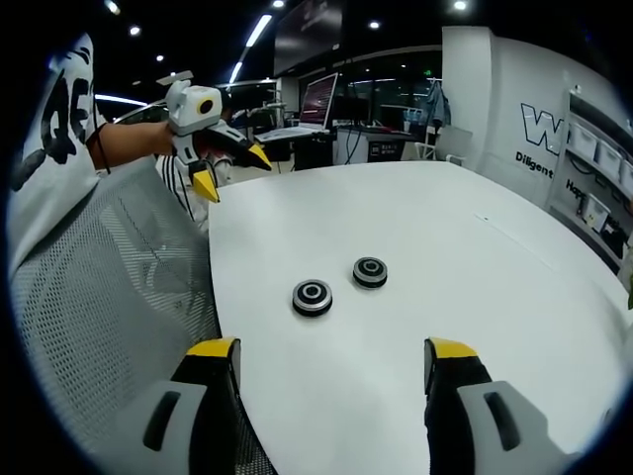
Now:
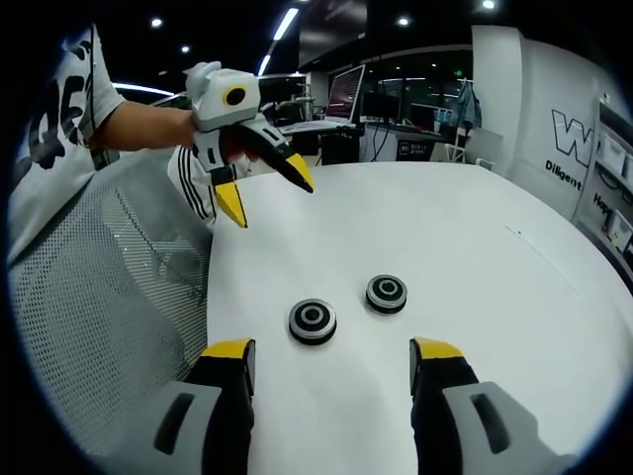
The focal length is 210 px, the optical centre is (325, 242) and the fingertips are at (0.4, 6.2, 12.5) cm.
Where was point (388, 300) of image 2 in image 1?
[371, 276]
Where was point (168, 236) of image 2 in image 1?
[169, 242]
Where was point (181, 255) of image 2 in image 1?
[182, 260]
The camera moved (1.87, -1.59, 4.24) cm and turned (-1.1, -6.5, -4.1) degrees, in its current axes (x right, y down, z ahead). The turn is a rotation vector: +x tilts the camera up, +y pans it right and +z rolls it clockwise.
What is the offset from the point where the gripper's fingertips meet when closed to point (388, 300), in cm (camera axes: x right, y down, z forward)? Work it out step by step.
Same point in image 1: (371, 276)
Lens distortion: too large to triangulate
Depth ≈ 19.1 cm
Right of the camera ≈ 6.1 cm
Down from the camera ≈ 5.6 cm
From the fingertips = (right, down, depth) − fingertips = (6.1, 5.6, 19.1) − (0.4, 6.2, 12.5) = (5.7, -0.6, 6.6) cm
Would the fingertips close on that exact spot? no
